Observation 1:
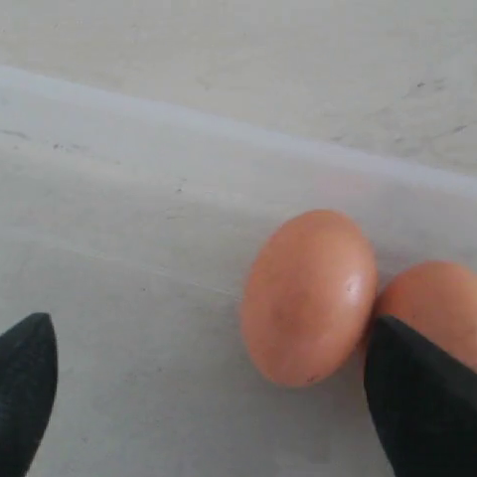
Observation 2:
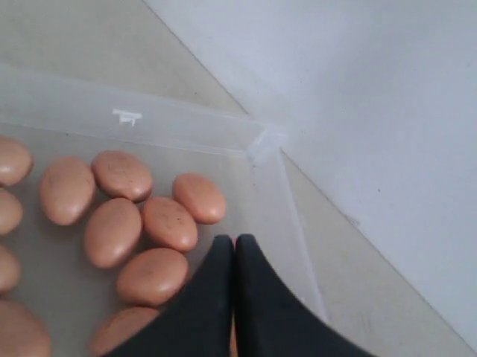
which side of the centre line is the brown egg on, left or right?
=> left
